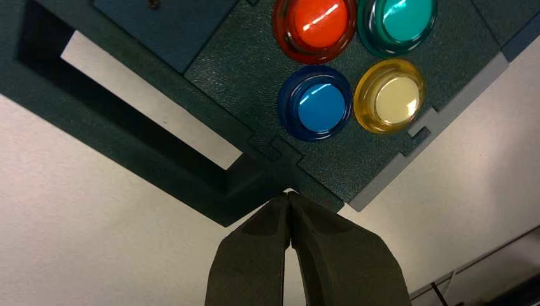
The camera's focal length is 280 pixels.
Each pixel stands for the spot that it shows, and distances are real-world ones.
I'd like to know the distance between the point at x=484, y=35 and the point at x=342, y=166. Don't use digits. Eight centimetres
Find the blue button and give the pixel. x=316, y=105
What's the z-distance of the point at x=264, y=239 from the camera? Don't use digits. Nine centimetres
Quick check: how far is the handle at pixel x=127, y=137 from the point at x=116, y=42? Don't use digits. Four centimetres
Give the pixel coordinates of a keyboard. Not in this picture
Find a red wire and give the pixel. No red wire visible
